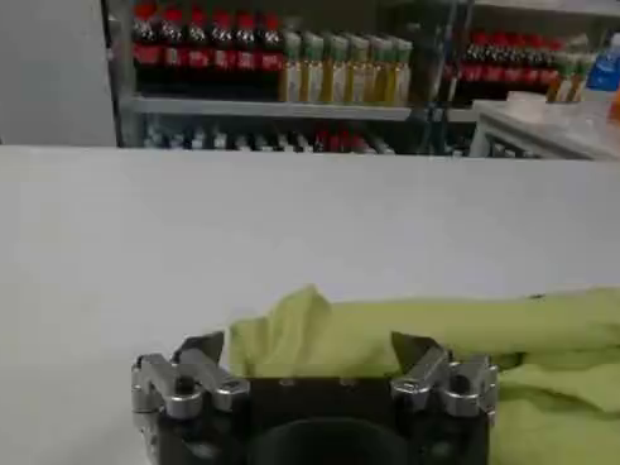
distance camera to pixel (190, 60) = 46.6 in
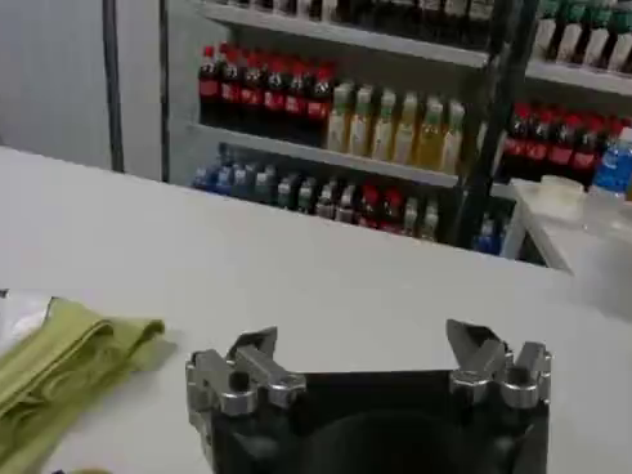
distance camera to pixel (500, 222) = 55.4 in
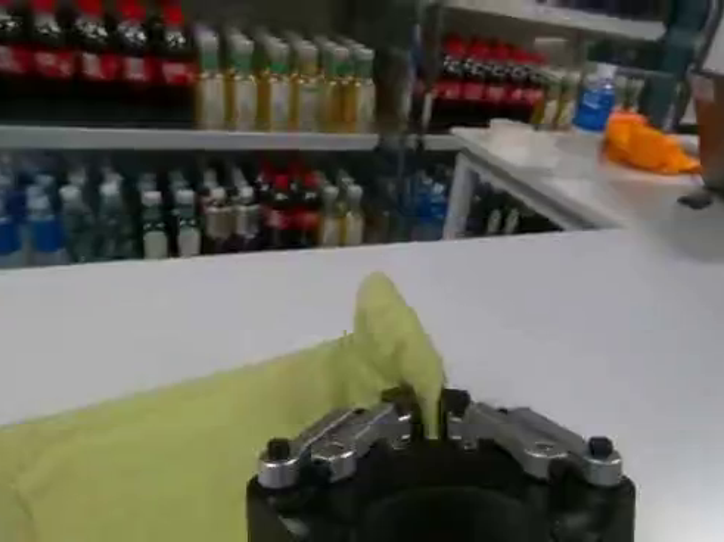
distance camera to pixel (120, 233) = 44.8 in
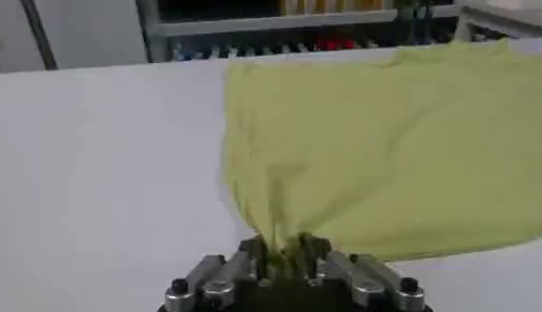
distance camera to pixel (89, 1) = 63.9 in
